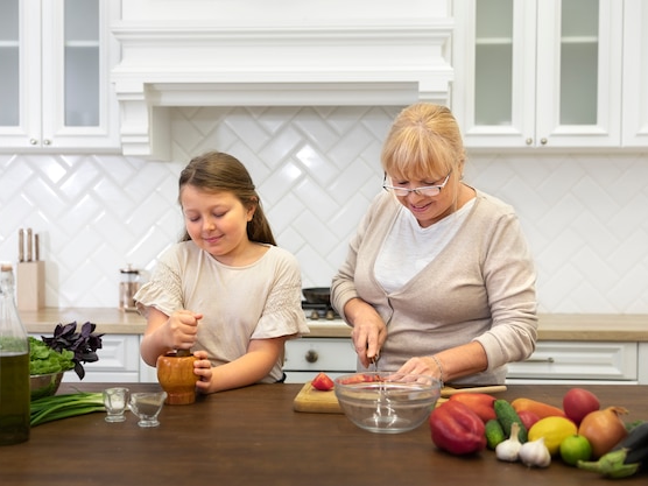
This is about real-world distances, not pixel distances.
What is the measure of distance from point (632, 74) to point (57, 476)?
2.73 m

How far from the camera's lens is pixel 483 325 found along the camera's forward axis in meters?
2.05

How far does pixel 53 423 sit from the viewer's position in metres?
1.62

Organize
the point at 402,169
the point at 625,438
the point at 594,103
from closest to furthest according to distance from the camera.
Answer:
the point at 625,438, the point at 402,169, the point at 594,103

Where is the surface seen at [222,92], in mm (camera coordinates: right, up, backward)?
(-388, 572, -3315)

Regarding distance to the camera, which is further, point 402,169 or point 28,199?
point 28,199

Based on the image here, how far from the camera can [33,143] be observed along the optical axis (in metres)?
3.42

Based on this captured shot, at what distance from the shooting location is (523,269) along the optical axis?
6.44 feet

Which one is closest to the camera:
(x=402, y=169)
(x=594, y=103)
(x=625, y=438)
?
(x=625, y=438)

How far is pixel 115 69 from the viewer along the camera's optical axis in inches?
127

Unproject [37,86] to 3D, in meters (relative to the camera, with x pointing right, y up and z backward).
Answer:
(-1.12, 0.61, -3.40)

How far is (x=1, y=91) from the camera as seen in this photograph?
343 centimetres

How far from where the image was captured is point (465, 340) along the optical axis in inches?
80.4

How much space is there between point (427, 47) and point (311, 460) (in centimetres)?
215

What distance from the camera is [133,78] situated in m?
3.21

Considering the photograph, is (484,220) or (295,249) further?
(295,249)

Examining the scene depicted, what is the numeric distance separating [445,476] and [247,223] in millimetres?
1041

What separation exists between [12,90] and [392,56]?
1500 mm

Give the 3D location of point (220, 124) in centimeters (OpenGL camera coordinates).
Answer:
(-44, 50, -369)

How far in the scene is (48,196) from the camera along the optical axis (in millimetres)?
3731

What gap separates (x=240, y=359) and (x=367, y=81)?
1537 millimetres

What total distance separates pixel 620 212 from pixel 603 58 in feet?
2.23
